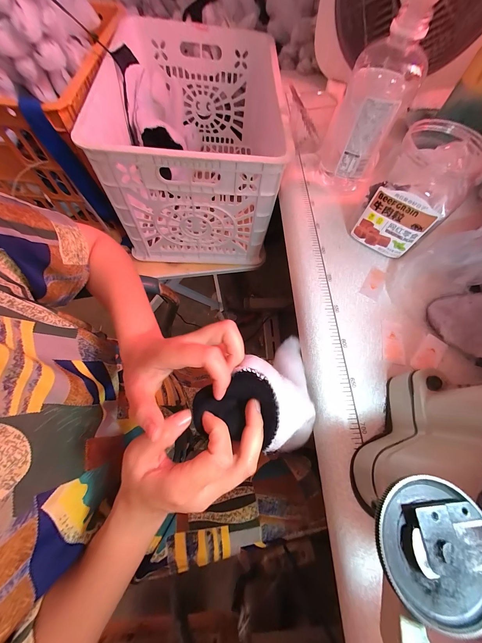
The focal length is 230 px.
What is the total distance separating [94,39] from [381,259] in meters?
0.631

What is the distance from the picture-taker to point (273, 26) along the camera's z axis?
0.555 meters

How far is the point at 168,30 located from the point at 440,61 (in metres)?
0.575

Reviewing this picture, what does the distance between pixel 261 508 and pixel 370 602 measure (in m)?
0.175

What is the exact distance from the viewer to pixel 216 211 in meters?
0.461

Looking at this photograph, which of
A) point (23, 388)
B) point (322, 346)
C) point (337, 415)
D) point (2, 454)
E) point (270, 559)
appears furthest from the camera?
point (270, 559)

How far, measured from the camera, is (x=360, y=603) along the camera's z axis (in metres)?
0.215

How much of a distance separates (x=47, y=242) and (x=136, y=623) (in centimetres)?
78.2

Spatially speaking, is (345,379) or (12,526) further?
(345,379)

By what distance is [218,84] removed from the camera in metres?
0.617

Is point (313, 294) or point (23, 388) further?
point (313, 294)

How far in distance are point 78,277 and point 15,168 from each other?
383 mm

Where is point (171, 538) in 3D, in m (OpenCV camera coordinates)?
(-0.101, 0.315, 0.341)

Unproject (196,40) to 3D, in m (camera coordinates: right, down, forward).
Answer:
(-0.103, -0.646, 0.539)

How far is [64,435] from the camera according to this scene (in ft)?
0.765

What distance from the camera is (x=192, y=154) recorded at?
1.165 feet

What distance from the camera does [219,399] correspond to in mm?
200

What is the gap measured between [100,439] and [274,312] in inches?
36.22

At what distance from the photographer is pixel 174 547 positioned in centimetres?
34.1

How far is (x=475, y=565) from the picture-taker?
0.354 feet

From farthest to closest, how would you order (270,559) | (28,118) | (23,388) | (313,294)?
(270,559), (28,118), (313,294), (23,388)

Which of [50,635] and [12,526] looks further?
[50,635]

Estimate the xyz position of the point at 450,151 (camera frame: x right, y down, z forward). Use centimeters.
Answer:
(22.2, -18.1, 24.9)
